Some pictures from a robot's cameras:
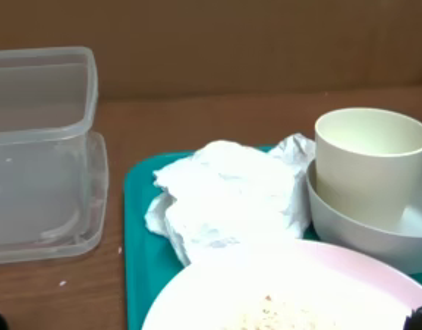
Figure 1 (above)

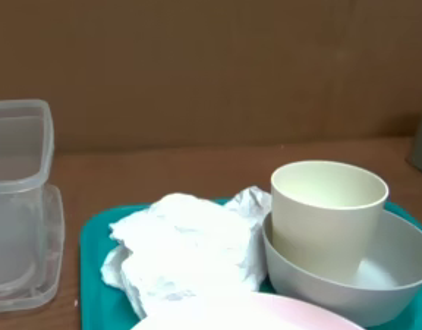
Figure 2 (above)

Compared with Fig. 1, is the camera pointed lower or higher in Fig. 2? higher
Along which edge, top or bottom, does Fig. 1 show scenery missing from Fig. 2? bottom
